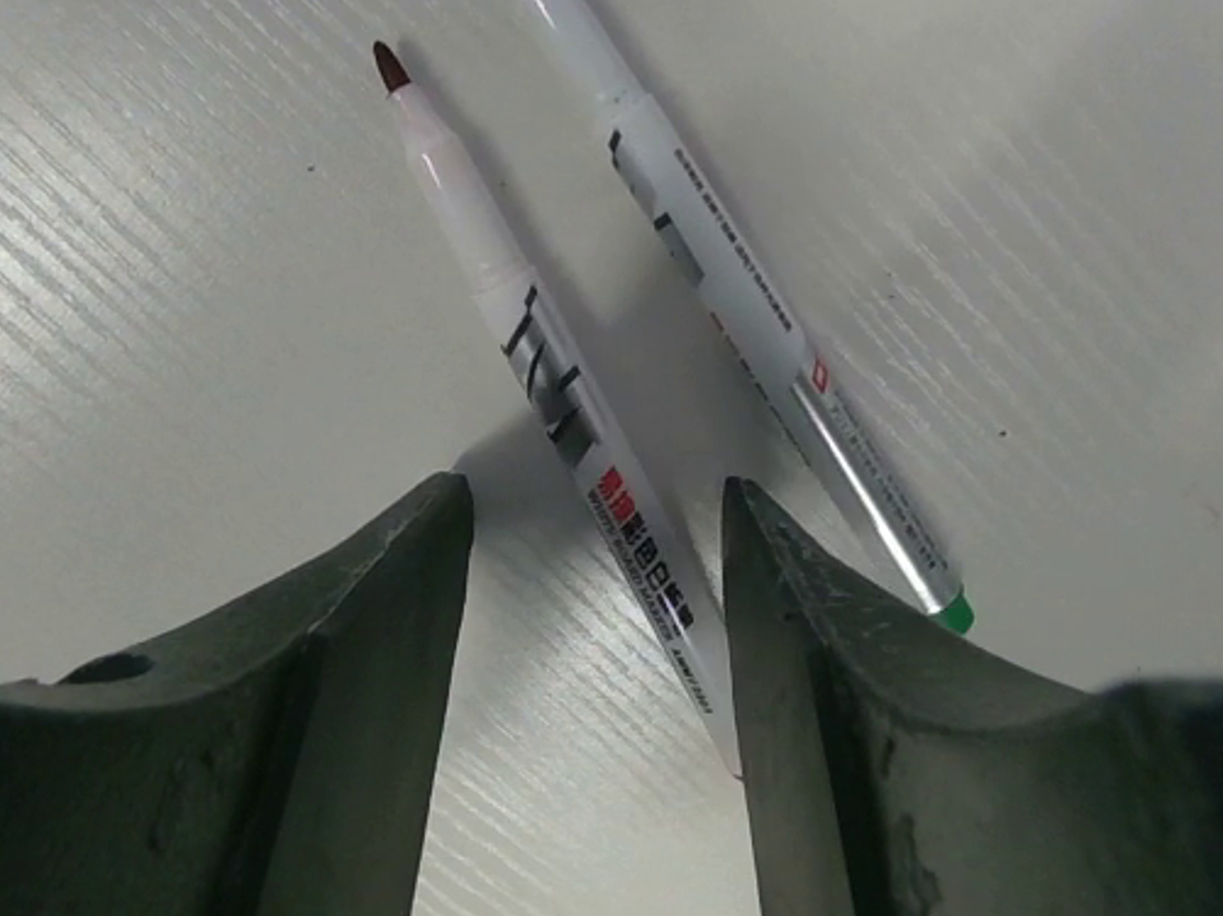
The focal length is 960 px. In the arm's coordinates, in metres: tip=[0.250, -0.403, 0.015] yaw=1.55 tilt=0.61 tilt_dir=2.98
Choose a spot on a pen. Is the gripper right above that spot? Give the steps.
Pen: at (701, 238)
Spot straight below the gripper: (640, 500)
Error right in the image ≈ 0.009 m
Error up in the image ≈ 0.040 m
Image right, in the arm's axes = (cos(yaw), sin(yaw)) = (cos(1.55), sin(1.55)) = (0.021, 1.000)
Image up, in the arm's axes = (-sin(yaw), cos(yaw)) = (-1.000, 0.021)
Move = error right * image right + error up * image up = 0.009 * (0.021, 1.000) + 0.040 * (-1.000, 0.021) = (-0.040, 0.010) m
Goal = tip + move = (0.250, -0.403) + (-0.040, 0.010) = (0.210, -0.393) m
Distance to move = sqrt((-0.040)^2 + 0.010^2) = 0.041 m
Lined up (within 0.02 m)? 0.041 >= 0.02, so no
